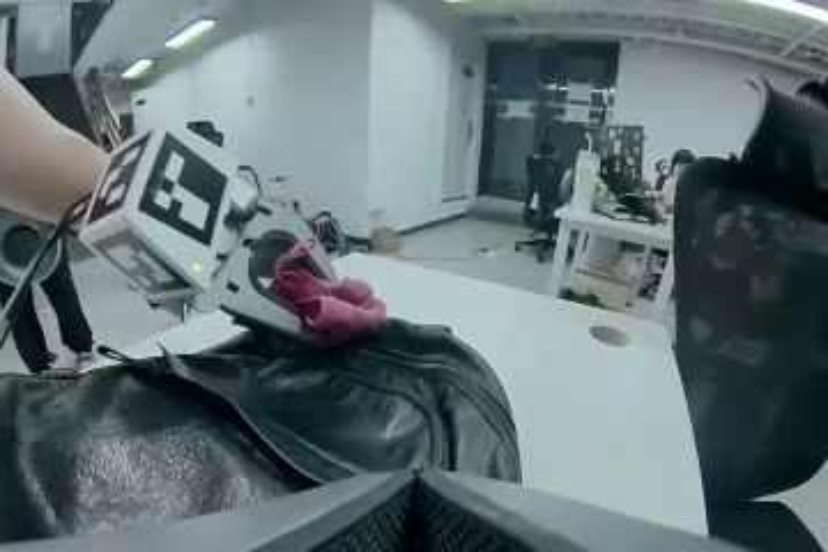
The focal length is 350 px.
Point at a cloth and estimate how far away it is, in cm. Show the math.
Location: (343, 309)
Opposite edges: (278, 259), (371, 331)
Apparent span = sqrt((371 - 278)^2 + (331 - 259)^2) = 118 px
True span: about 9.6 cm
Distance = focal length * true span / apparent span = 350 * 9.6 / 118 = 28.5 cm
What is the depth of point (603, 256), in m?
2.334
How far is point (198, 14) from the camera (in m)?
3.179
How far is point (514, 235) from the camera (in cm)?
408.6
